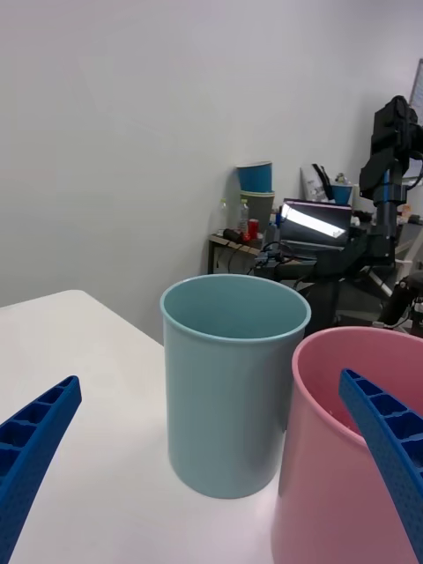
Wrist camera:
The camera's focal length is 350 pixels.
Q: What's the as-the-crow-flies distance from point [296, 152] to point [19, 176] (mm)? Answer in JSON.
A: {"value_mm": 1725}
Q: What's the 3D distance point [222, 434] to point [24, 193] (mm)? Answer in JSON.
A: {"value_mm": 1199}
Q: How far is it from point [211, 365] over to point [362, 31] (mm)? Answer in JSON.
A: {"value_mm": 2994}
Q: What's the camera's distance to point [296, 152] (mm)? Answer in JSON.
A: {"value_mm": 2286}
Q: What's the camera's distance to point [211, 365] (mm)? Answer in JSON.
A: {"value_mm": 326}
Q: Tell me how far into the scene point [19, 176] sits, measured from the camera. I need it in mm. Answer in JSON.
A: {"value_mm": 1200}
